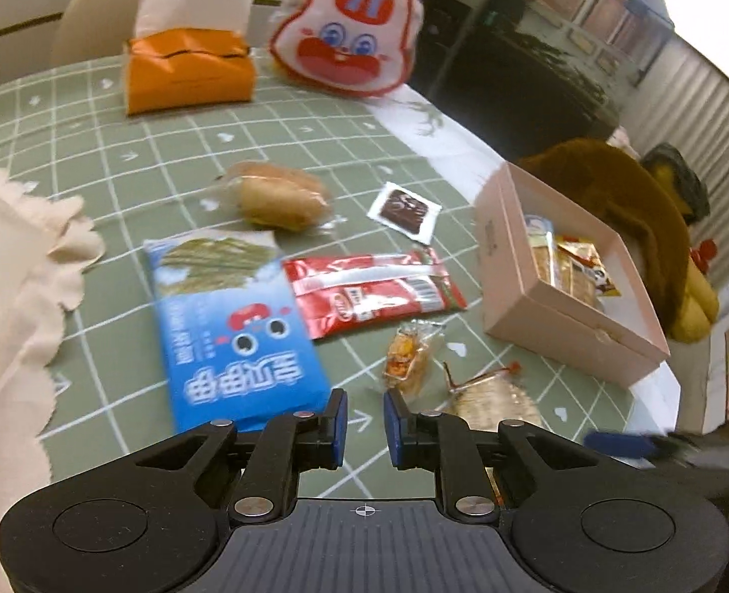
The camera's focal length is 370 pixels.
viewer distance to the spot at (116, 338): 7.3 in
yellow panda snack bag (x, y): not found
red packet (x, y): (373, 294)
